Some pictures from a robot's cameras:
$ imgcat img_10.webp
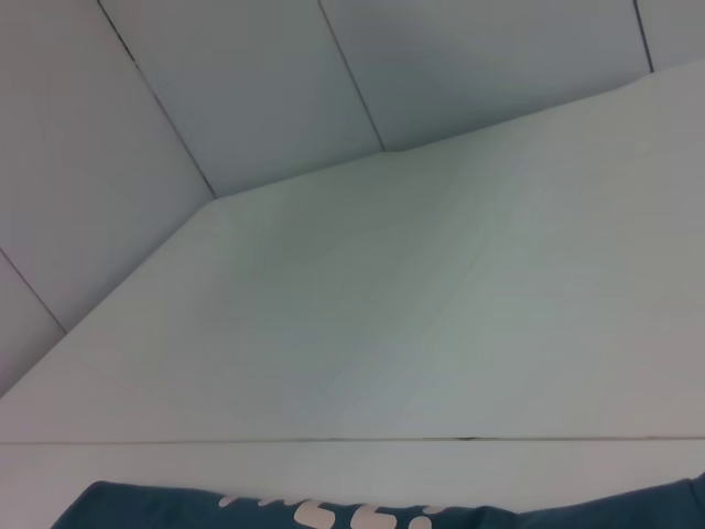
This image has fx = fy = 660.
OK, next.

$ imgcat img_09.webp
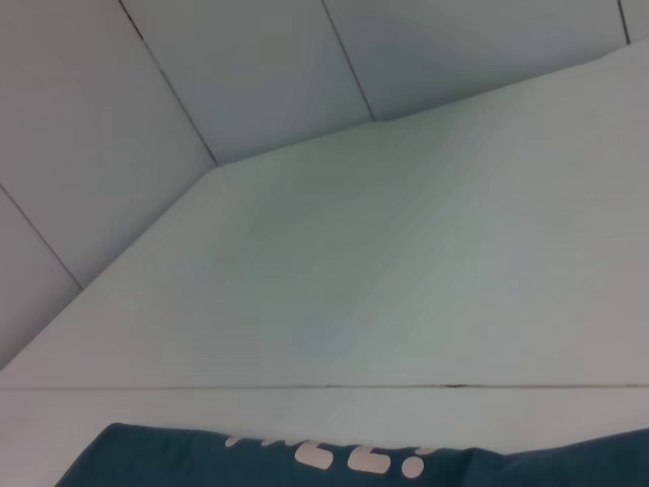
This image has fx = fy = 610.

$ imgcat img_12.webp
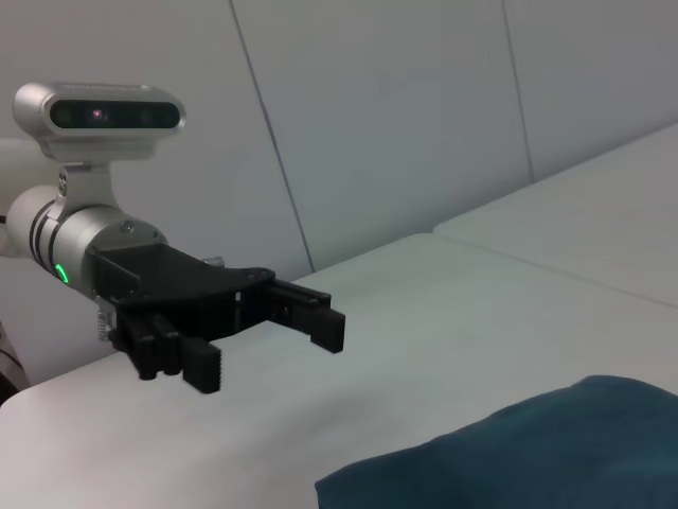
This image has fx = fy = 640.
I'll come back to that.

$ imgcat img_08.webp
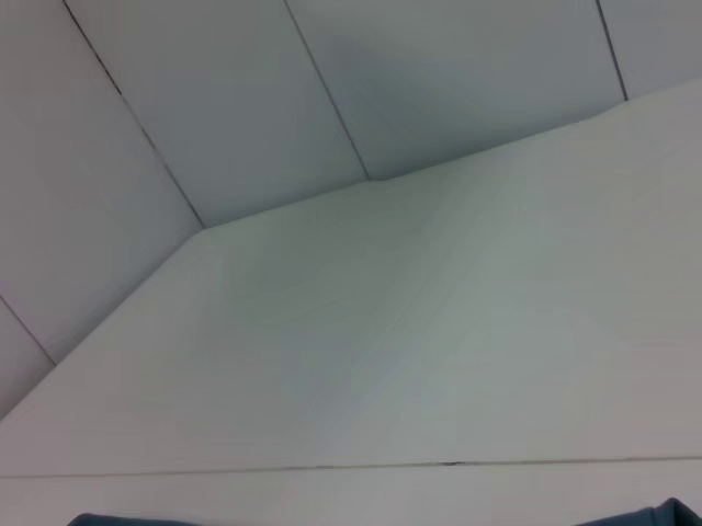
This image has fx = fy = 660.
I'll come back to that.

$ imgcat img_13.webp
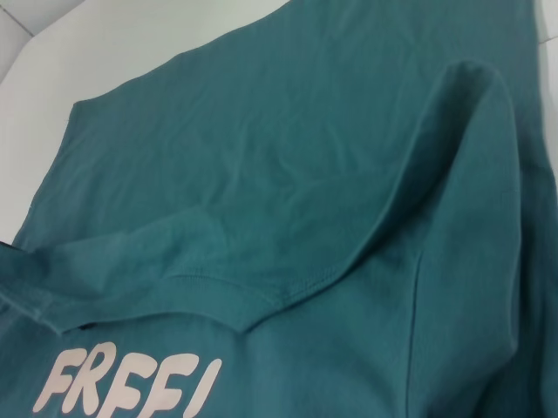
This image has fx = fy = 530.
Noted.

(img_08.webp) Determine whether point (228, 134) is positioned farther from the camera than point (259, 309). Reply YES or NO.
YES
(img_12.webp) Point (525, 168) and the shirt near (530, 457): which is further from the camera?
Point (525, 168)
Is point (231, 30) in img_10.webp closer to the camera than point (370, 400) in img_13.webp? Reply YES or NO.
NO
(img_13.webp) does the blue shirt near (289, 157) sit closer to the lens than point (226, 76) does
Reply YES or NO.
YES
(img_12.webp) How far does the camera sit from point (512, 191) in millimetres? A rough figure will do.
1033 mm
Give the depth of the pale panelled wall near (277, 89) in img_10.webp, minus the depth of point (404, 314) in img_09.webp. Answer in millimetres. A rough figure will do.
506 mm
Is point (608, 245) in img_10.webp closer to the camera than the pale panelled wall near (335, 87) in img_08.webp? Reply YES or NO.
YES
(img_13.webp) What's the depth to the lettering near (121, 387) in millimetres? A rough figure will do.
331 mm
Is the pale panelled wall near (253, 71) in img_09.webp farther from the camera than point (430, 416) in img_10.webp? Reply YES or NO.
YES
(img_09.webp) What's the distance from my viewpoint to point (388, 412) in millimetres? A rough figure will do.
453 mm
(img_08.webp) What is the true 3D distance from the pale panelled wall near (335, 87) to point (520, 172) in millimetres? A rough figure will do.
321 mm
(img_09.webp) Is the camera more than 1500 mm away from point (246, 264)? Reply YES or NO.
NO
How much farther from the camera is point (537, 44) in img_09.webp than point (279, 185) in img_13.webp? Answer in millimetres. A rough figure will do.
471 mm
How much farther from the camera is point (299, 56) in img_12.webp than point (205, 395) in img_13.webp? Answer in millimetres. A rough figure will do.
571 mm
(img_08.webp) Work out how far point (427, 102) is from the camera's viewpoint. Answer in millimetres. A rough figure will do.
932 mm
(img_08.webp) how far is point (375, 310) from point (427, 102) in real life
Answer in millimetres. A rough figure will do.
378 mm
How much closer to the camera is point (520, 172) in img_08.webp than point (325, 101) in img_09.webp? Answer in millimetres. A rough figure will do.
230 mm
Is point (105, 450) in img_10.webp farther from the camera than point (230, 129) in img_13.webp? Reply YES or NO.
YES
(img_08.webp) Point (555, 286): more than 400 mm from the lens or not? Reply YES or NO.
YES
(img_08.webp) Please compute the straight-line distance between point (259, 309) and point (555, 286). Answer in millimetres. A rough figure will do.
384 mm
